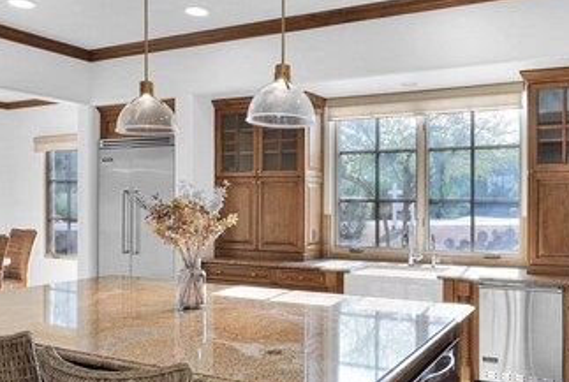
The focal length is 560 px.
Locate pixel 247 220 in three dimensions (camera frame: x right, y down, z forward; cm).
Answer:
(-33, 28, 540)

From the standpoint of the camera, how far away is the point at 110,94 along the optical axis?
231 inches

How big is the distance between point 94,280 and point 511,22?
3.35 meters

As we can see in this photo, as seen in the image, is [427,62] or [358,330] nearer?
[358,330]

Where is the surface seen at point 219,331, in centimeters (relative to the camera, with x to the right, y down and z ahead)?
(-26, 58, 236)

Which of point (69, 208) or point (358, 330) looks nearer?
point (358, 330)

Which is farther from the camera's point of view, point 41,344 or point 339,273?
point 339,273

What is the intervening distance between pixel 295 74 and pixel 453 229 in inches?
77.0

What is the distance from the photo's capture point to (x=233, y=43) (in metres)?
5.09

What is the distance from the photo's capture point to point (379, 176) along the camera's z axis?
17.5 ft

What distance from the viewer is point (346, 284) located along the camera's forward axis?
4506 mm

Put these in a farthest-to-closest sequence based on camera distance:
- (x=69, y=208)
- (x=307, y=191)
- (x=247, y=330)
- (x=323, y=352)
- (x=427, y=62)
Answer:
(x=69, y=208)
(x=307, y=191)
(x=427, y=62)
(x=247, y=330)
(x=323, y=352)

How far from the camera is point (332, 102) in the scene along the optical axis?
540cm

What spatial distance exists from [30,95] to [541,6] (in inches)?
177

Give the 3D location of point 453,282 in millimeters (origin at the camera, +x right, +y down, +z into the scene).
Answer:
(1270, 685, 4106)

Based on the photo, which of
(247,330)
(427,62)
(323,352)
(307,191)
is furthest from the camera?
(307,191)

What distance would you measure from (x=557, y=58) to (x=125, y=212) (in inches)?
166

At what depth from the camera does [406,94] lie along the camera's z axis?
199 inches

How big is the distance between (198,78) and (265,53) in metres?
0.76

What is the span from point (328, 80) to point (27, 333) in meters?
3.25

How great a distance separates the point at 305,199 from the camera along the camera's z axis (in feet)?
16.8

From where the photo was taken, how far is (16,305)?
300cm

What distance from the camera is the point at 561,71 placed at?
155 inches
